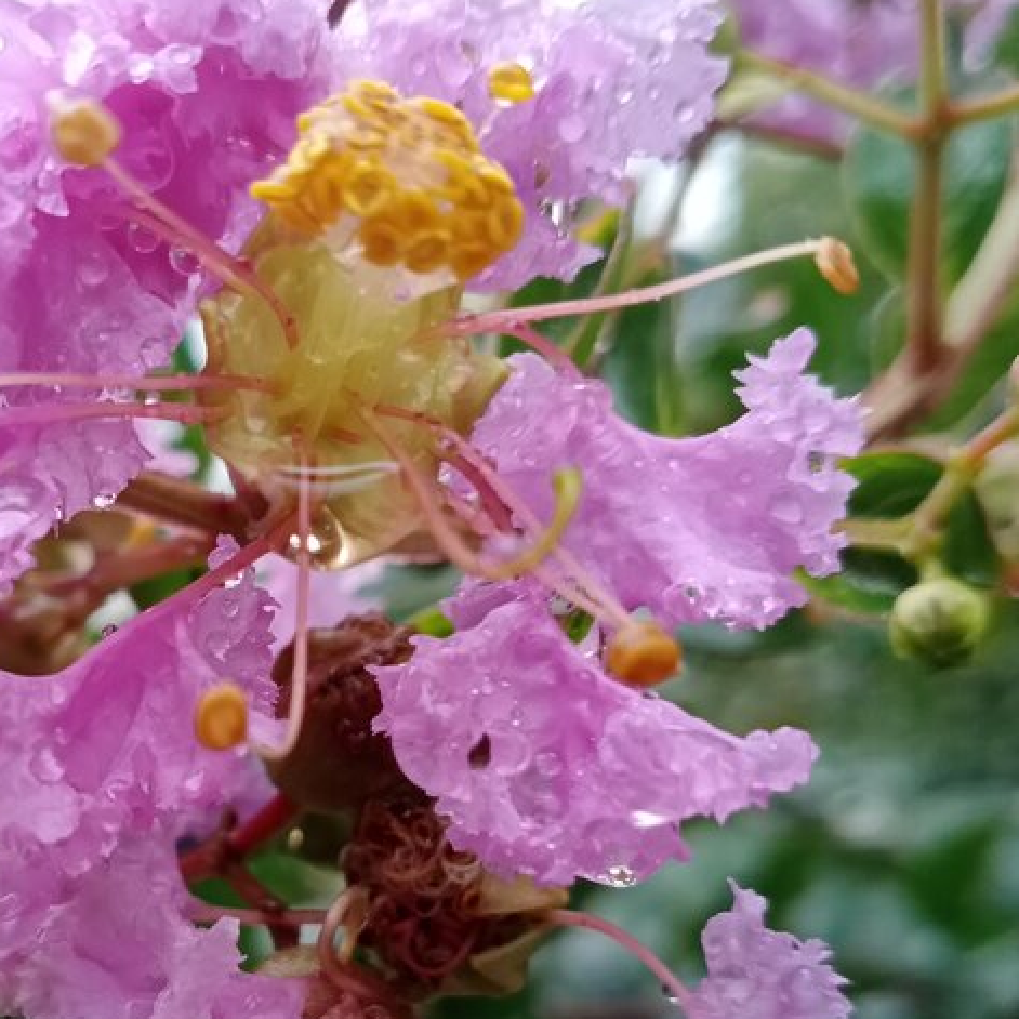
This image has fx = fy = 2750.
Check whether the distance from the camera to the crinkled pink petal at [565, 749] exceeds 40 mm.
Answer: Yes
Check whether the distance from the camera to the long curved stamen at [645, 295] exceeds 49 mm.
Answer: Yes
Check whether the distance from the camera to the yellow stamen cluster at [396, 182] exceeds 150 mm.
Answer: No
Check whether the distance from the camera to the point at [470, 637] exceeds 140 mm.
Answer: No
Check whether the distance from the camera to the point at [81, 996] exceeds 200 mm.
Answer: No
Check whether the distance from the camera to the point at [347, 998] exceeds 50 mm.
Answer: Yes
